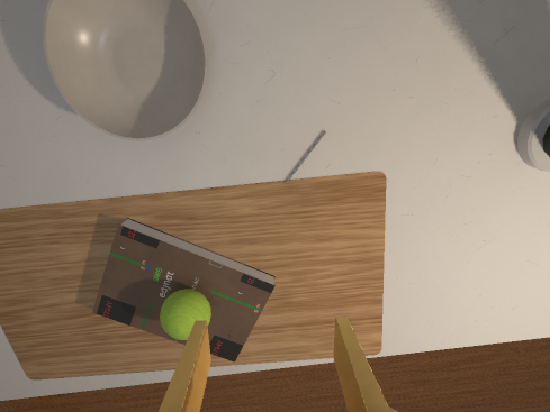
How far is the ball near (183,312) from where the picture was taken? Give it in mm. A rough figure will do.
395 mm
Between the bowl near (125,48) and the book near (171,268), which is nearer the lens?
the bowl
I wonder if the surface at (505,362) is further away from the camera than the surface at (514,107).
yes
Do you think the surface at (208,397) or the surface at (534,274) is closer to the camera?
the surface at (534,274)
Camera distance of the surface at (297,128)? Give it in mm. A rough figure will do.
413 mm
